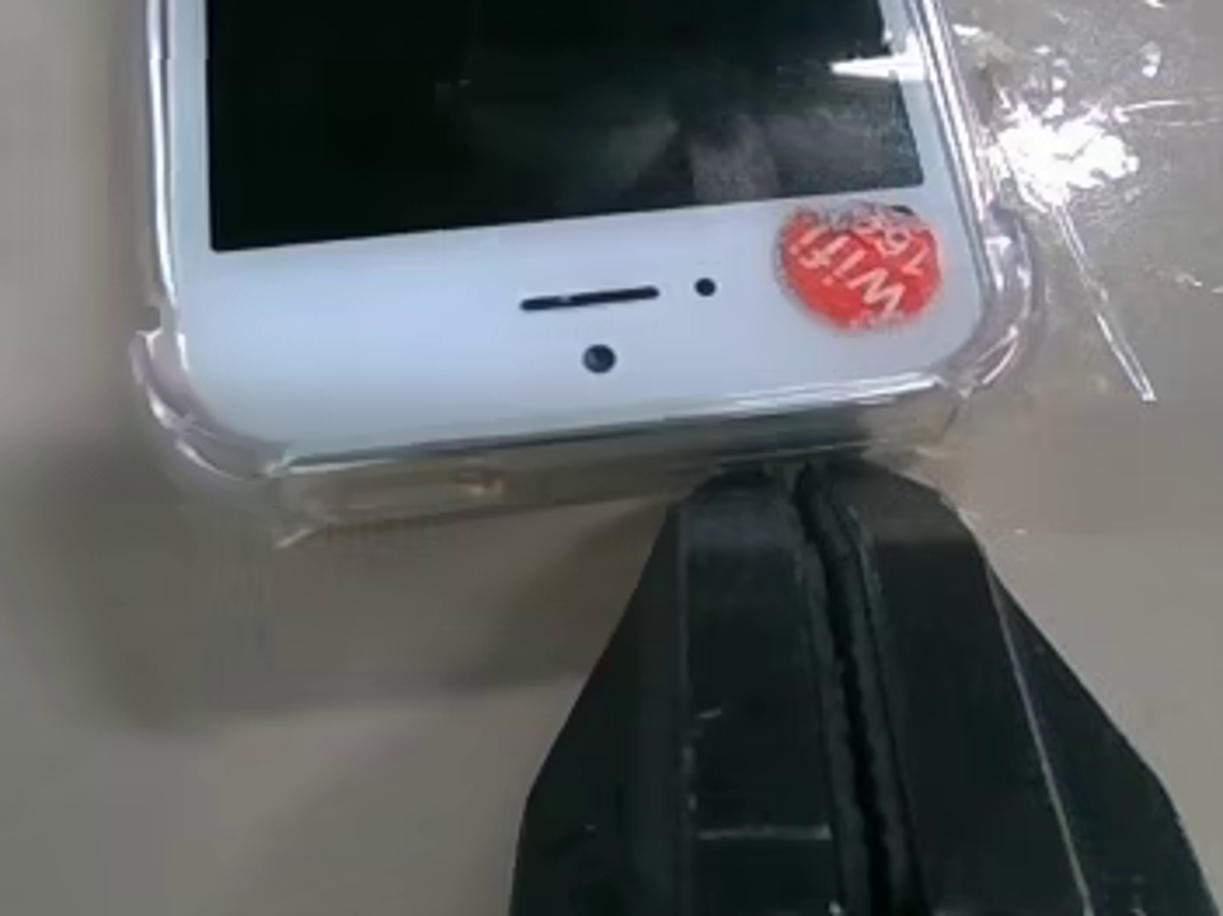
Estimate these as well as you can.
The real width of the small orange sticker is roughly 1.1 cm.
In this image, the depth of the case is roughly 8.9 cm.
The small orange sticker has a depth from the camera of 9.5 cm.
